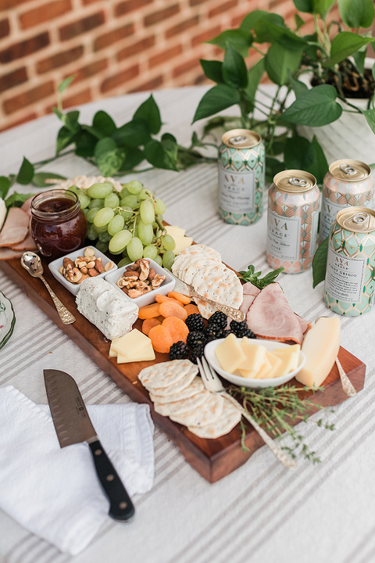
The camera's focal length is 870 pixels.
Input: Compute the depth of the small silver fork at x=219, y=389 in camera coordinates.
Output: 870 mm
Input: Compute the depth of the pastel patterned can at x=292, y=220 in camera coordinates.
Output: 1020 mm
Input: Compute the depth of the santoku knife at x=83, y=432 in camera coordinates.
Output: 868 mm
Input: Compute the depth of pixel x=91, y=357 in camera coordinates.
Output: 979 mm
Input: Compute the depth of the thyme sprig at x=280, y=414 in camera coordinates.
Output: 842 mm
Input: Compute the depth of the green grape bunch at x=126, y=222 in camera coordinates.
Output: 1070 mm
Input: Which has the larger distance to the camera, pixel x=147, y=378 or pixel x=91, y=259?
Output: pixel x=91, y=259
